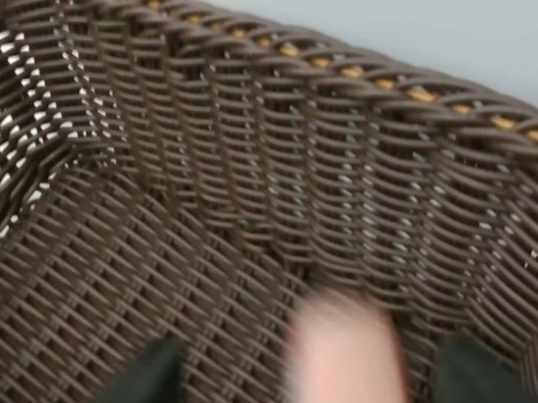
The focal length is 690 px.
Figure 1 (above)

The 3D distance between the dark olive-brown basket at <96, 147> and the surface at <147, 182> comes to 3cm.
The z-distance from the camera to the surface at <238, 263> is 29cm.
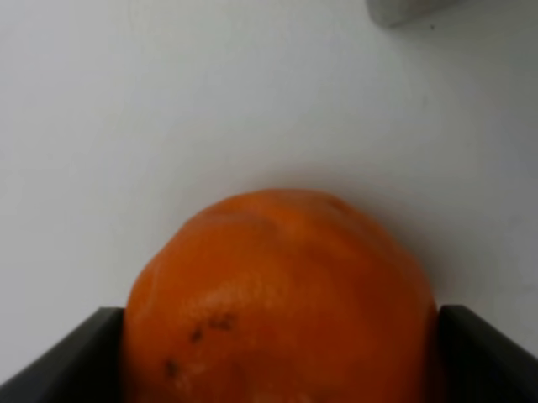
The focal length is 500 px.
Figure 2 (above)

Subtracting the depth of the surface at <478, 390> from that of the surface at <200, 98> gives 3cm.
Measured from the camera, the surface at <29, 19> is 13cm away.
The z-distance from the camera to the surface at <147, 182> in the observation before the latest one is 31cm.
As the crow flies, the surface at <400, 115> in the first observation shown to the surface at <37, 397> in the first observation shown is 12cm.
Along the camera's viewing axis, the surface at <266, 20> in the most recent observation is 13cm out.
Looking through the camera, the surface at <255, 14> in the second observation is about 13cm away.
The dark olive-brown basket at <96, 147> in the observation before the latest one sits 32cm from the camera.
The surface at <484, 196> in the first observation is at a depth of 19cm.
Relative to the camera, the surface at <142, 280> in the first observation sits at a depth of 29cm.
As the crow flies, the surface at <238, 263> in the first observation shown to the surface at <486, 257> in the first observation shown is 11cm.
